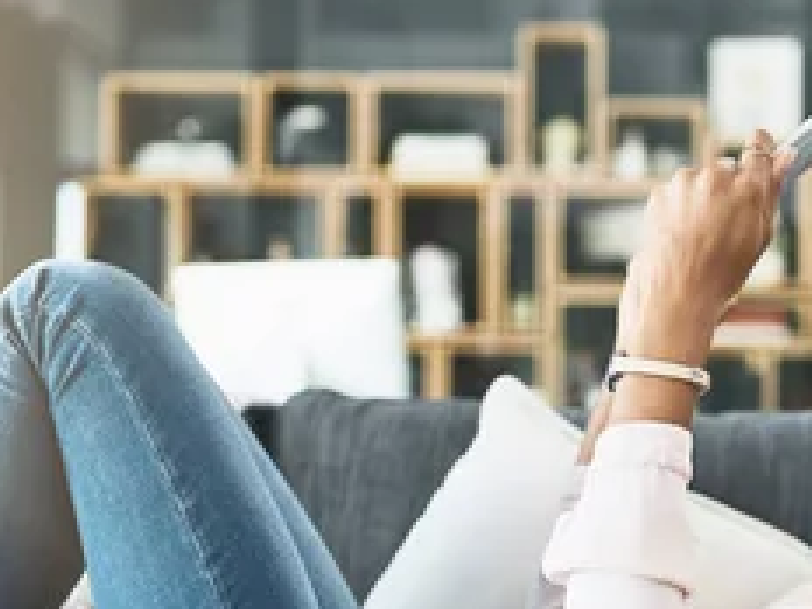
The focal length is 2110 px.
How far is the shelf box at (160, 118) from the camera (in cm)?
407.4
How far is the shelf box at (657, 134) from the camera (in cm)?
417.2
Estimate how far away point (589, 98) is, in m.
4.18
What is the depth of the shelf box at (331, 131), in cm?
418.0
